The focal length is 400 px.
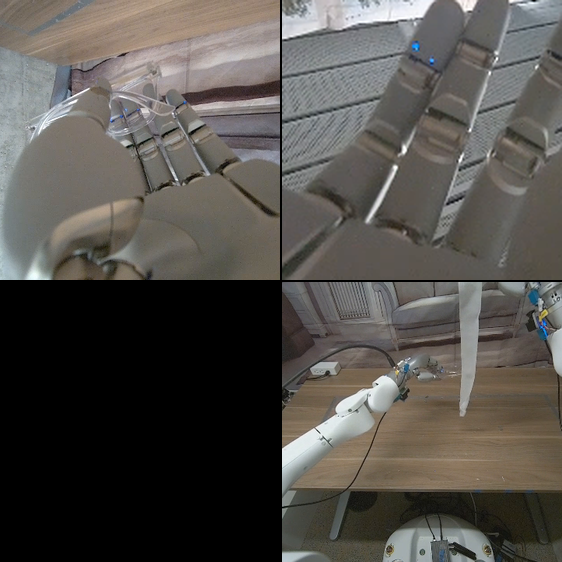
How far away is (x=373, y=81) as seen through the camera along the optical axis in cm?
166.8

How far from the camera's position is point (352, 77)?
166.5 centimetres

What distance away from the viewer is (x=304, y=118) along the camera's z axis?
1513 mm

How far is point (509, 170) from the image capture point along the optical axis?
0.116m

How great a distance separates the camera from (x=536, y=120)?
0.119 m
